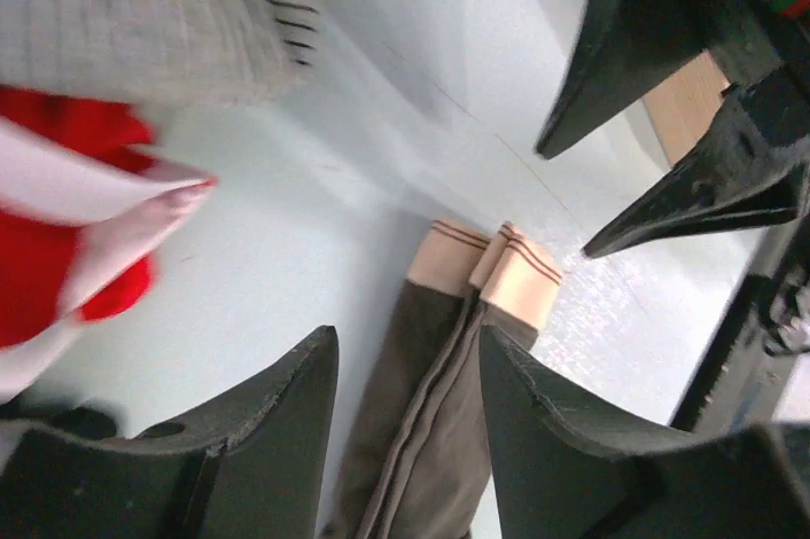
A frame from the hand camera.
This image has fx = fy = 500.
sensor-to-fabric at pixel (x=170, y=52) distance (meters): 0.134
the fabric at pixel (x=170, y=52) horizontal offset from tool tip (meters): 0.065 to the left
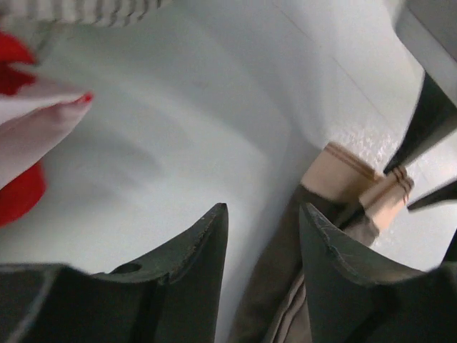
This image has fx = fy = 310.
sensor-to-fabric at pixel (x=22, y=110) distance (meters): 0.088
the fabric at pixel (x=22, y=110) horizontal offset from tool tip (meters): 0.069 to the left
